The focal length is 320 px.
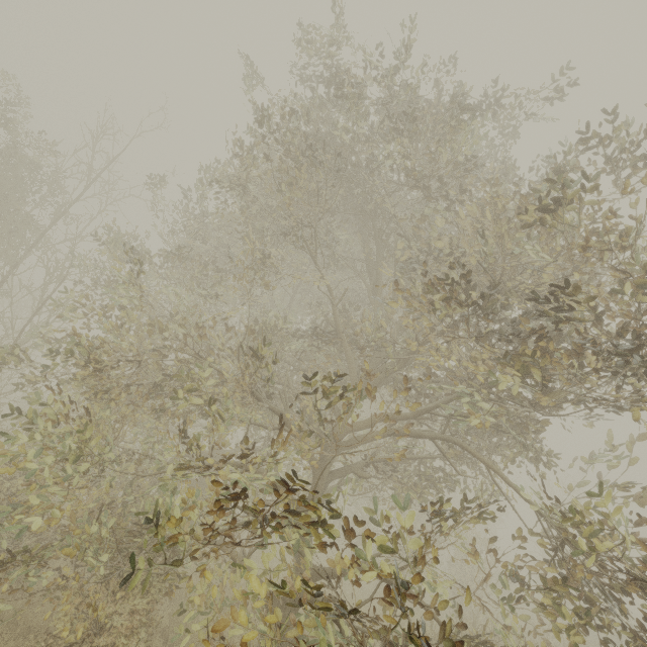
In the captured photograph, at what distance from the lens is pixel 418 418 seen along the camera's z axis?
22.5ft

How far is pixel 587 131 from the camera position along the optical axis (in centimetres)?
464

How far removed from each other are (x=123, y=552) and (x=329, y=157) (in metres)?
8.99

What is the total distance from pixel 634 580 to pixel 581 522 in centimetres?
112

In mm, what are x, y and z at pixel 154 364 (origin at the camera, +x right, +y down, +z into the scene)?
(-3615, 874, 6906)

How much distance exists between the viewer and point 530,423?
491 cm

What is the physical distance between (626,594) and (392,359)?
4284 millimetres

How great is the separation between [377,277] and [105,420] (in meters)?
6.67

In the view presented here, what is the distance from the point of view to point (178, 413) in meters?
6.97

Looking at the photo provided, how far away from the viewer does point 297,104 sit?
323 inches

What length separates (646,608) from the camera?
4281 millimetres

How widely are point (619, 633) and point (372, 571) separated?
423cm

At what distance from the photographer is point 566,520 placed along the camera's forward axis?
3.20 metres

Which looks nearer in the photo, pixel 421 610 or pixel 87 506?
pixel 87 506

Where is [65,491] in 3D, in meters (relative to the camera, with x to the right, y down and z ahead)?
(-3.19, 2.08, 4.00)

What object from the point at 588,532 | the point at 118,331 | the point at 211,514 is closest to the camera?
the point at 211,514

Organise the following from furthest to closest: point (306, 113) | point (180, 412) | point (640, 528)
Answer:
point (640, 528) > point (180, 412) > point (306, 113)

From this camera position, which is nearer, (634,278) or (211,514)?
(211,514)

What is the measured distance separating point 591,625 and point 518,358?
3.00m

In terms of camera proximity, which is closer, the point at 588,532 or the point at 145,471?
the point at 588,532

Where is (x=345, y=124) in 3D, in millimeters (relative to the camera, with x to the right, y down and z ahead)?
(440, -4020, 6547)

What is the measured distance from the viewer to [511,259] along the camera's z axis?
227 inches

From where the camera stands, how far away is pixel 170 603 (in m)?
9.23
